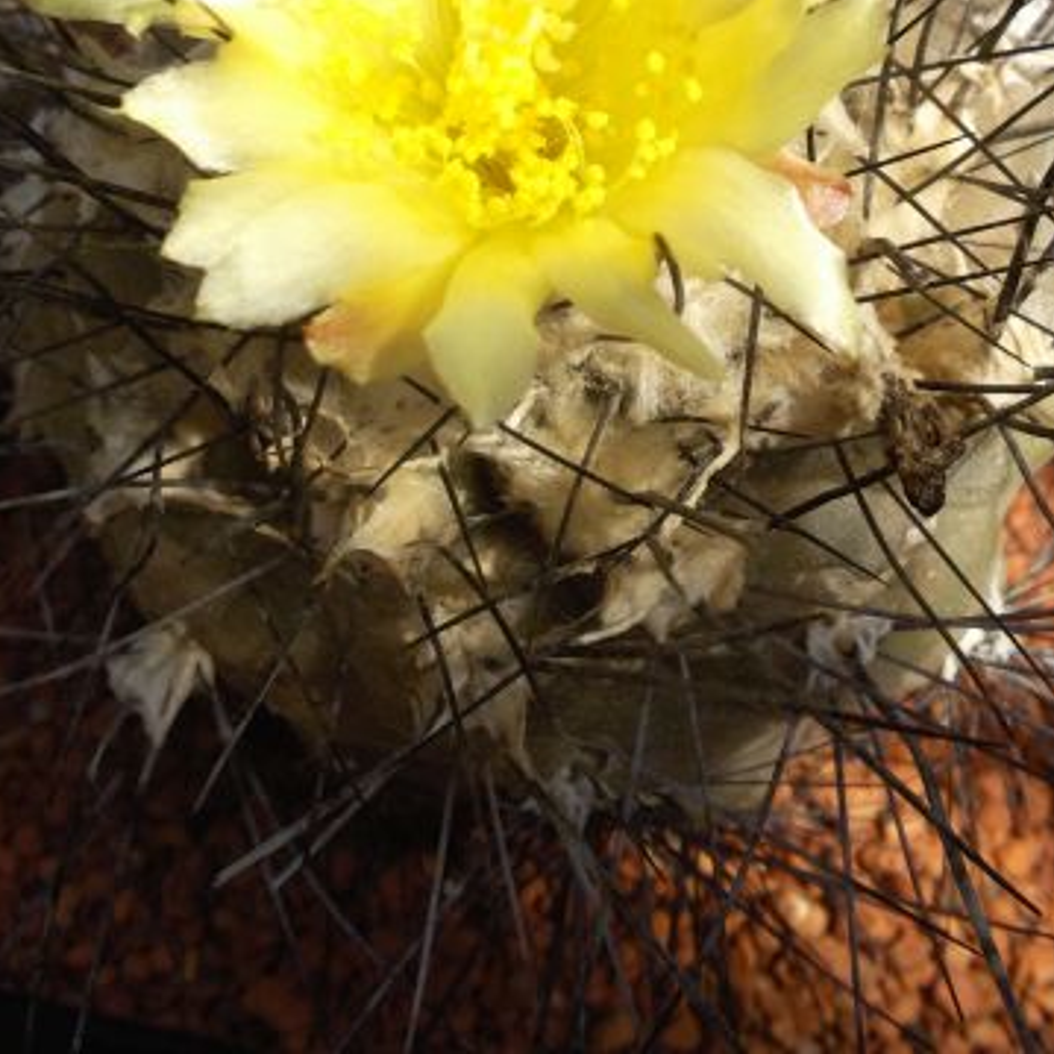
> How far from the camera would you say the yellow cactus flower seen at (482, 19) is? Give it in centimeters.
roughly 17.8 centimeters
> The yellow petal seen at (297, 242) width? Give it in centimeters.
roughly 0.8 centimeters
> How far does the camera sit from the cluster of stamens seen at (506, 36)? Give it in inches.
roughly 7.0 inches
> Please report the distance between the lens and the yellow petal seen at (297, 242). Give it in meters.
roughly 0.161 meters
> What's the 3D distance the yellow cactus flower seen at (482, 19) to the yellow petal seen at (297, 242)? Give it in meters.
roughly 0.023 meters
